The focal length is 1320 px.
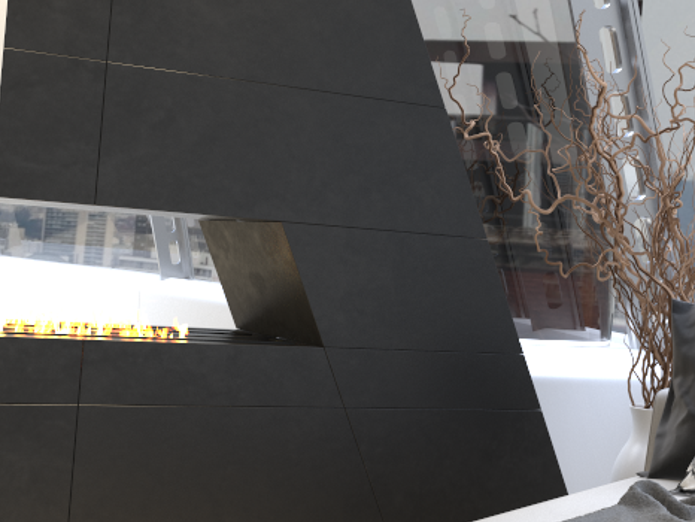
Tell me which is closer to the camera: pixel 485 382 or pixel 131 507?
pixel 131 507

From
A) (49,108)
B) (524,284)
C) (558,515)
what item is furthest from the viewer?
(524,284)

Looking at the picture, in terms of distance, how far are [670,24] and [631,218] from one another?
2.95 feet

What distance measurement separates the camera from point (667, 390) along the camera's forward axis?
457 centimetres

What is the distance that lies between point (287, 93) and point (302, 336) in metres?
0.83

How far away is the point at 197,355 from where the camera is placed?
4148 millimetres

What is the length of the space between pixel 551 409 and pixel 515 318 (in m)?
0.49

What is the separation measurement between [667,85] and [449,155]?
6.04ft

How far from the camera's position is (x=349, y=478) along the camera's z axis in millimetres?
4412

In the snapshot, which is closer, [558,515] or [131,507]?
[558,515]

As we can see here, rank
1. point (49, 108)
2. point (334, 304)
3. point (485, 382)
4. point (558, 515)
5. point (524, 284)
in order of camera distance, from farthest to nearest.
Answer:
1. point (524, 284)
2. point (485, 382)
3. point (334, 304)
4. point (49, 108)
5. point (558, 515)

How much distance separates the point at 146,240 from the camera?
4449 mm

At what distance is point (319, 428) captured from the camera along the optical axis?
14.3 feet

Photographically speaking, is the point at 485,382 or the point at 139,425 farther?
the point at 485,382

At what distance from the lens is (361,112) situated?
173 inches

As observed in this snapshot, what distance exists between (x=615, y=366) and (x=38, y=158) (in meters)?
2.92

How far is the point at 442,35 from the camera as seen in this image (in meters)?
5.59

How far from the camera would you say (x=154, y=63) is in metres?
4.04

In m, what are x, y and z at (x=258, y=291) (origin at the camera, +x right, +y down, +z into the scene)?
(-0.31, 0.11, 4.64)

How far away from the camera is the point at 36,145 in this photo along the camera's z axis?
389 cm

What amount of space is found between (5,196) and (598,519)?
1.91 m

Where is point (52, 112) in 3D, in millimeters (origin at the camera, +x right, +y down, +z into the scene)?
(-871, -440, 3907)

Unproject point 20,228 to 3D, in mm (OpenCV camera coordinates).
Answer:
(-1047, -104, 4251)
